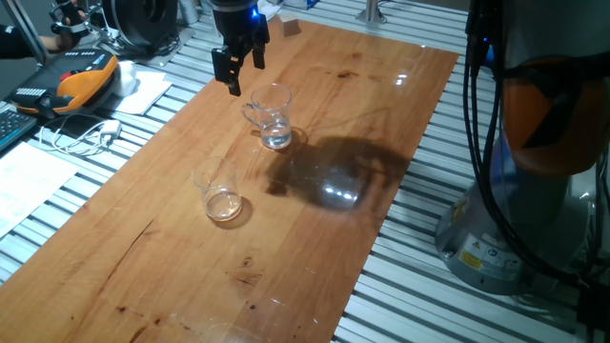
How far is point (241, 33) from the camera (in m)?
0.723
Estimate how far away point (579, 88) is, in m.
0.455
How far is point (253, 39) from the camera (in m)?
0.769
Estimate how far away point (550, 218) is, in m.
0.643
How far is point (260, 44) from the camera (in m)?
0.802
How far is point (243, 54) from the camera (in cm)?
76.0
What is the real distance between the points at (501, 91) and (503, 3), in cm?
9.8
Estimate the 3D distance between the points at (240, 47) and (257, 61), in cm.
9.8
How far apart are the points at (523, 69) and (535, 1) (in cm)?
7.0
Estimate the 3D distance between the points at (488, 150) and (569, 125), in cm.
23.2
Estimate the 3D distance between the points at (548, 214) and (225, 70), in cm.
55.2
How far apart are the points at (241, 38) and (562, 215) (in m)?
0.579
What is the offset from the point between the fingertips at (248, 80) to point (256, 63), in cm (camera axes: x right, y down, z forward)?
1.4, -3.8, 2.0
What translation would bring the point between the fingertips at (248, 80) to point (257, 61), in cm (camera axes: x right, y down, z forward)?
1.7, -4.0, 1.5
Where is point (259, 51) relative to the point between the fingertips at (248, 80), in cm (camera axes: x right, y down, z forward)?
2.2, -5.4, -0.3
